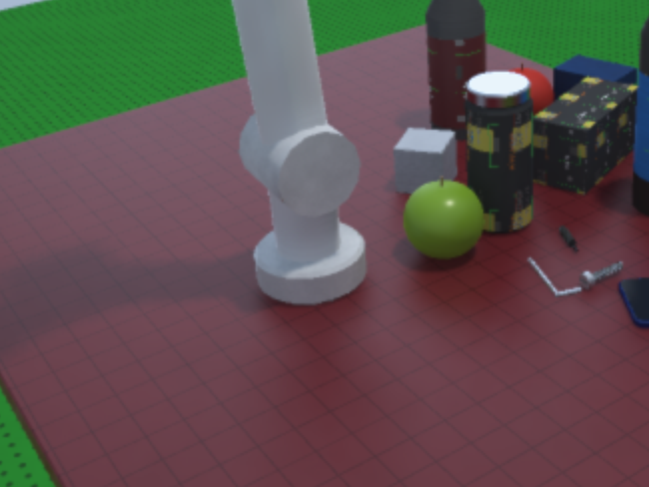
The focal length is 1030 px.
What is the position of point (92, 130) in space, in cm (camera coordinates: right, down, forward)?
(-30.1, -14.9, 135.7)

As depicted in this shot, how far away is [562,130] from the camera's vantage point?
106.5cm

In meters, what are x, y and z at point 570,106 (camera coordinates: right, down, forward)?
(0.268, -0.149, 1.100)

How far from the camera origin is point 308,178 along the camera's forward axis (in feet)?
2.942

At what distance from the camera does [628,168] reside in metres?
1.127

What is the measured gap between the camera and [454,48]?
1170mm

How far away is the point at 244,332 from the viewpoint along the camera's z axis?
930 millimetres

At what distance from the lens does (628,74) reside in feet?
3.913

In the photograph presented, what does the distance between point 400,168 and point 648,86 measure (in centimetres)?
27.8

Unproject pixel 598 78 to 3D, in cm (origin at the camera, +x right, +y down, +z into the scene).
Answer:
(32.2, -19.4, 118.7)

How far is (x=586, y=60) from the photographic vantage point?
1236 mm

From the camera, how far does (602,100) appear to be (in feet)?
3.627

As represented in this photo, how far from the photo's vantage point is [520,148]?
983 mm
